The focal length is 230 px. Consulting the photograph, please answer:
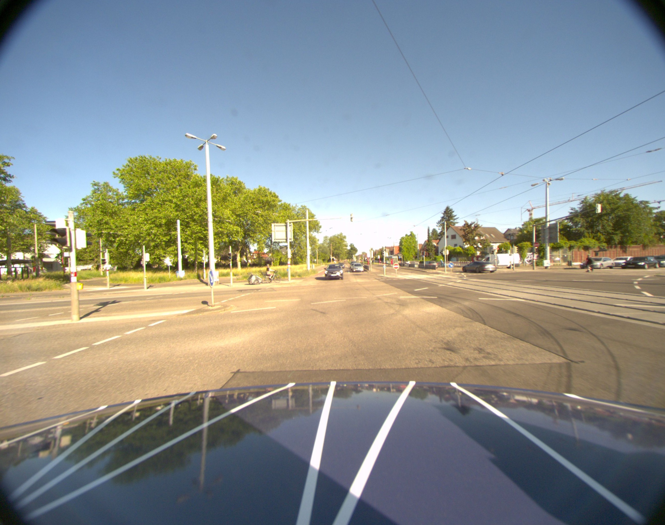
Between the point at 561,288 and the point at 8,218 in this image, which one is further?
the point at 8,218

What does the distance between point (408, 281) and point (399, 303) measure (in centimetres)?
1048

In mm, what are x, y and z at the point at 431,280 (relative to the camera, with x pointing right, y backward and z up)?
(8269, -19800, -1289)

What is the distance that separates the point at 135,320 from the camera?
756 centimetres

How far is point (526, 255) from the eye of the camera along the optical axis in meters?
41.5

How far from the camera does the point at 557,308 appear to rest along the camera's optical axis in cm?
766

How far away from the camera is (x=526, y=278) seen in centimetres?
1881

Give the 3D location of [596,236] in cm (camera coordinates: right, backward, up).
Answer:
(5158, -4593, 565)

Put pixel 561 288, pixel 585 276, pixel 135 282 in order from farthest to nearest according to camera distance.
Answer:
pixel 135 282, pixel 585 276, pixel 561 288

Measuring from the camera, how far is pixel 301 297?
11.9m

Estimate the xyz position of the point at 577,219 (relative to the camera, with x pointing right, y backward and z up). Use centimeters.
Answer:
(4949, -4748, 920)

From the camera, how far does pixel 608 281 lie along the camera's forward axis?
1515cm

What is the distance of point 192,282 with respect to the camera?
2648 centimetres

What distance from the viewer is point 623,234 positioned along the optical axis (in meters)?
44.9

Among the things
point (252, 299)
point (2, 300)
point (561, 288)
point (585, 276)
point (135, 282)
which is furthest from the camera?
point (135, 282)

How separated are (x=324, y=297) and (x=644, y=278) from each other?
73.6 ft

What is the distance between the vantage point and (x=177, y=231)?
31.5 m

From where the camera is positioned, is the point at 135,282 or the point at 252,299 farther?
the point at 135,282

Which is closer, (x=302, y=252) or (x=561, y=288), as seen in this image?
(x=561, y=288)

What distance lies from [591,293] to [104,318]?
789 inches

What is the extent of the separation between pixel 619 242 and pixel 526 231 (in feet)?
53.5

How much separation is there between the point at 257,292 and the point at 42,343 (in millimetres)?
9728

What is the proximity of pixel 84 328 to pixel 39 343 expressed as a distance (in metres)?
1.22
